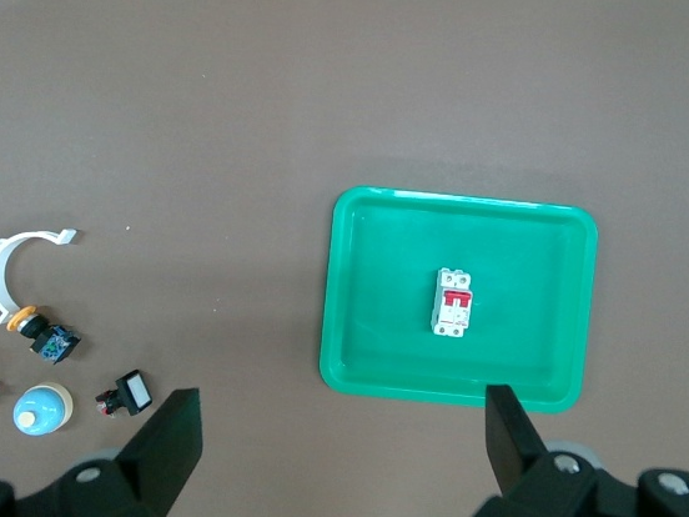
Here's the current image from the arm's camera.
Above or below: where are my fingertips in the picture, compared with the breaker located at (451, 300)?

Below

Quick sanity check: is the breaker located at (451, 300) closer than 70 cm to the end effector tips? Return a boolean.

True

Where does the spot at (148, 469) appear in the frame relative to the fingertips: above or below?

Below

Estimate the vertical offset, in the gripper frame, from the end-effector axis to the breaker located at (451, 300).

Down by 8.2 cm

